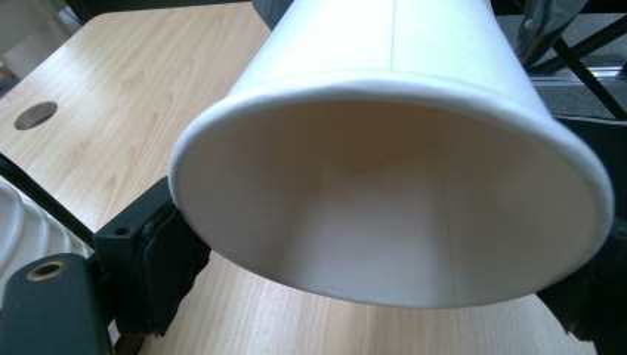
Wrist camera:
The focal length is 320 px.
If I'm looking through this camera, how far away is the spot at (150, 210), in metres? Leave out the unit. 0.074
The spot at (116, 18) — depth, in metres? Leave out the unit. 0.507
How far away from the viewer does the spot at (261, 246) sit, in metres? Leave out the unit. 0.093
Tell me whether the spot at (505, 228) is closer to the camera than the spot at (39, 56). yes
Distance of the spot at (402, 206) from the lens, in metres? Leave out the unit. 0.098
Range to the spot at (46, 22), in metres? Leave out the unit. 1.405
